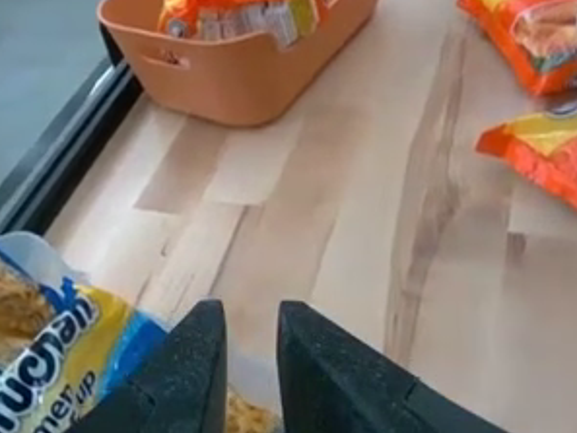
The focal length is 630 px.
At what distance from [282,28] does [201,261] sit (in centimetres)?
15.1

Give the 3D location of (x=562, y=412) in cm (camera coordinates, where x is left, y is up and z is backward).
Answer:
(-10.9, -7.9, -27.1)

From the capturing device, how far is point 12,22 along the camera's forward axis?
2.620 meters

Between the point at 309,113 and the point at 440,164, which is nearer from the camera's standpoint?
the point at 440,164

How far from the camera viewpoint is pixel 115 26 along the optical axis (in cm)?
40.2

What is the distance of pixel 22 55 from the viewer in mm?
2391

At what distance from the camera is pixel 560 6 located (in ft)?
1.331

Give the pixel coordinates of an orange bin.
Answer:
[243,80]

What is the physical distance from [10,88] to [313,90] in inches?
83.15

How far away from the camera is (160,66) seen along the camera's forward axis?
16.25 inches

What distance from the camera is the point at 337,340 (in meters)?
0.090

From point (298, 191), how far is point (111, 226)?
11.9cm

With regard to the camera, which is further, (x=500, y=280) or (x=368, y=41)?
(x=368, y=41)

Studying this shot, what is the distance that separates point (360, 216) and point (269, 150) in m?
0.085

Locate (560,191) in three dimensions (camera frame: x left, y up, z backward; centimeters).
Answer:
(-13.1, 1.2, -33.1)

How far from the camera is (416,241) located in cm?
34.4

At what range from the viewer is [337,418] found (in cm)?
7.6

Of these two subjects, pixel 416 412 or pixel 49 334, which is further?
pixel 49 334
